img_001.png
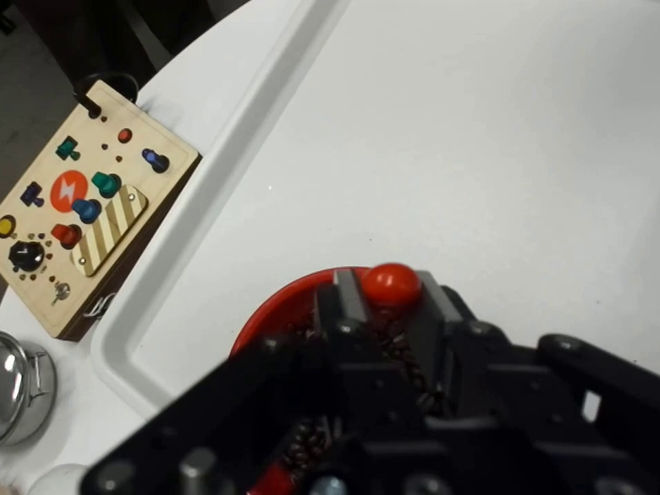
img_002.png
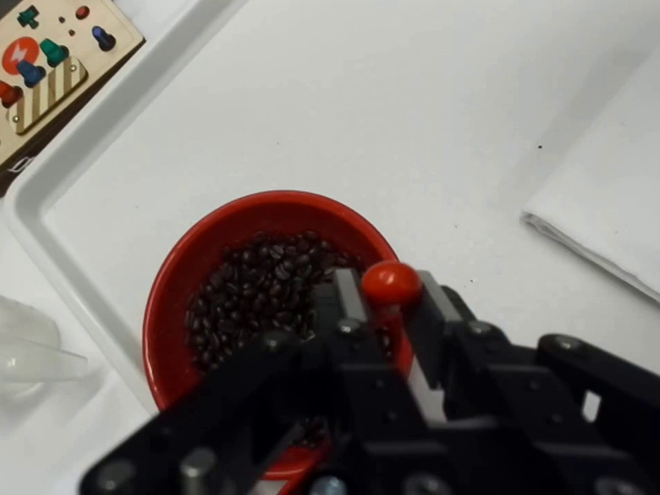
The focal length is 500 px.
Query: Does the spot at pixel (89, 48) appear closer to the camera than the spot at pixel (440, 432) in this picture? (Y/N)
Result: N
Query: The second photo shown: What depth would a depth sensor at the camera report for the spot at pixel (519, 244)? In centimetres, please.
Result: 32.3
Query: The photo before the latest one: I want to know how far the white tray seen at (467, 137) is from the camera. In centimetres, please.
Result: 37.1
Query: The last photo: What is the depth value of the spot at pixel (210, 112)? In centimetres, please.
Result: 40.6
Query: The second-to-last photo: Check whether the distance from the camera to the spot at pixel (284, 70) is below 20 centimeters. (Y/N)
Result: N
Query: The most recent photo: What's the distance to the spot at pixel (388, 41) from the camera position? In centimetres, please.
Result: 39.0
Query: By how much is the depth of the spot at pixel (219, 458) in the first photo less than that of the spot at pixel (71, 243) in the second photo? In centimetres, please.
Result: 31.0
